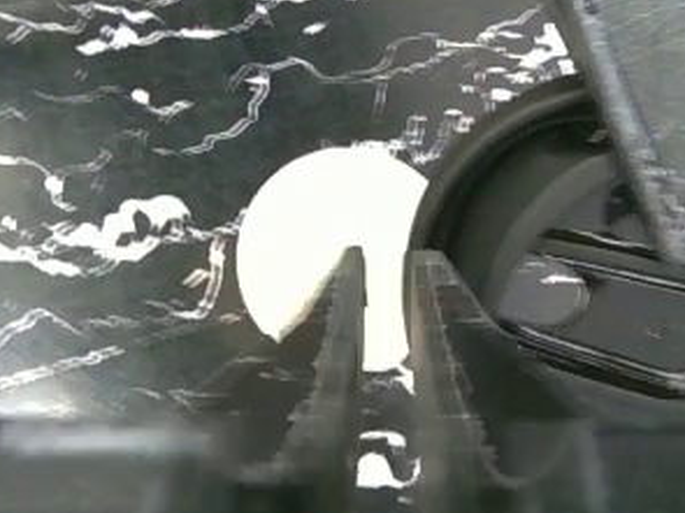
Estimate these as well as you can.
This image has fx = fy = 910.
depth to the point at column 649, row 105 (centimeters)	13.1
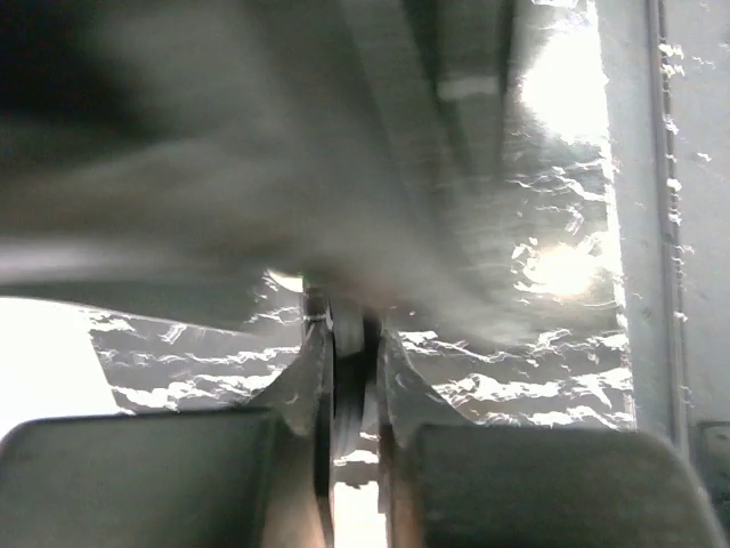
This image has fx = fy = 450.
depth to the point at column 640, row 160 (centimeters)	35.4
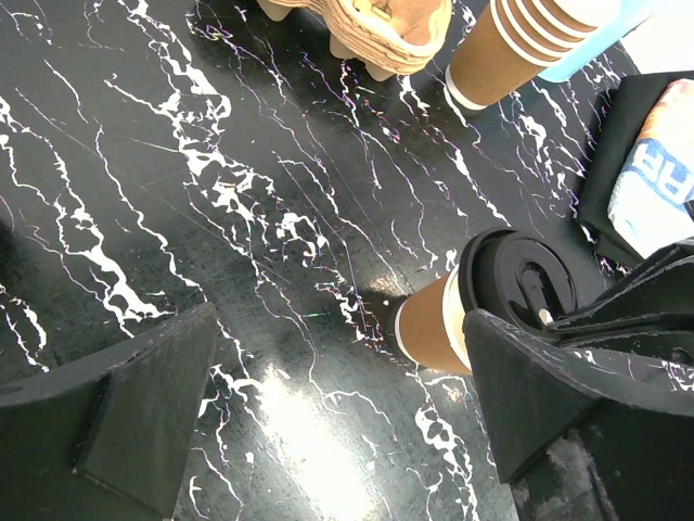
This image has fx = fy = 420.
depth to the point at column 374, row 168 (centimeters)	38.2
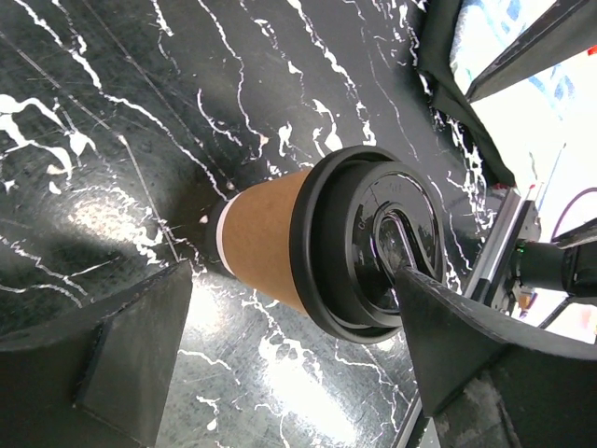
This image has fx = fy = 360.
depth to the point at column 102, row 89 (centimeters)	17.7
